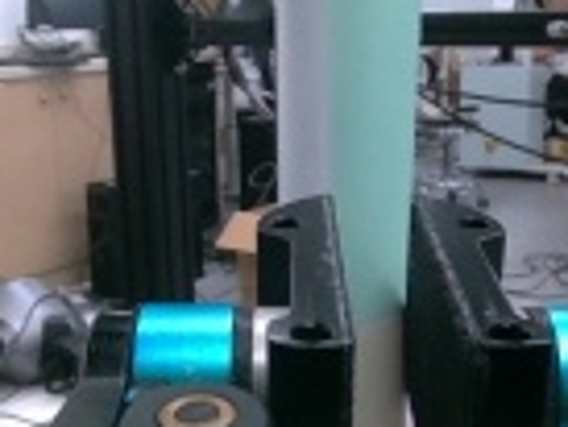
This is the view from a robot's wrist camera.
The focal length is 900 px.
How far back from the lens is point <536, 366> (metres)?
0.07 metres
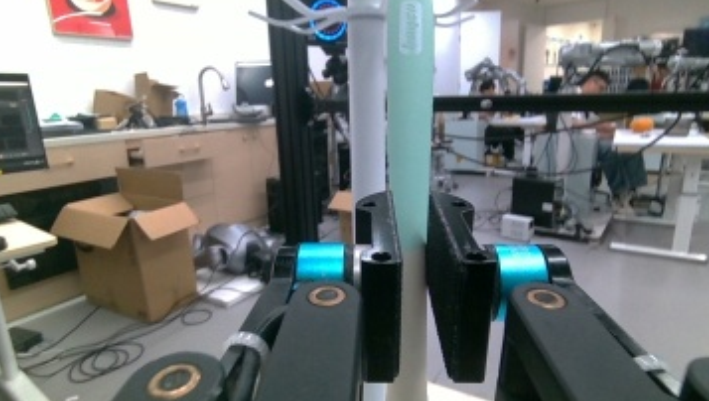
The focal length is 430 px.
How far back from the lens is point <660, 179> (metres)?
3.42 metres
